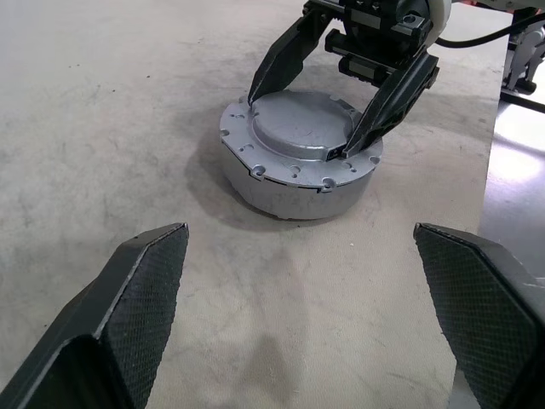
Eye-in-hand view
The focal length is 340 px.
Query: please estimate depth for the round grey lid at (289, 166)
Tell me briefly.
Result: I'd say 17.3 cm.
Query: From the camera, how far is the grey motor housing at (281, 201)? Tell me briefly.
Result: Somewhere near 17.5 cm.
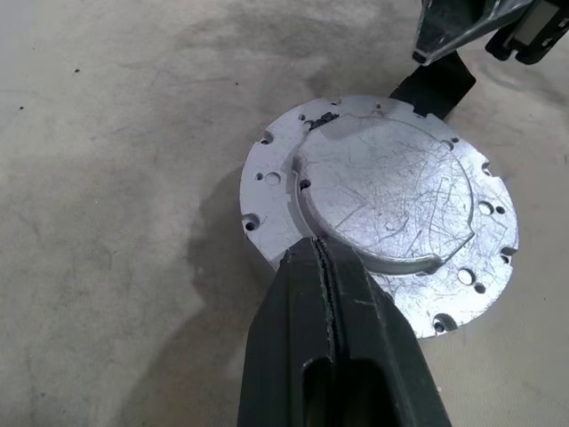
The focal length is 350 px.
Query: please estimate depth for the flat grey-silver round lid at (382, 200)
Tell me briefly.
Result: I'd say 11.0 cm.
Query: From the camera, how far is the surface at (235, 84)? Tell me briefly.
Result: Somewhere near 18.1 cm.
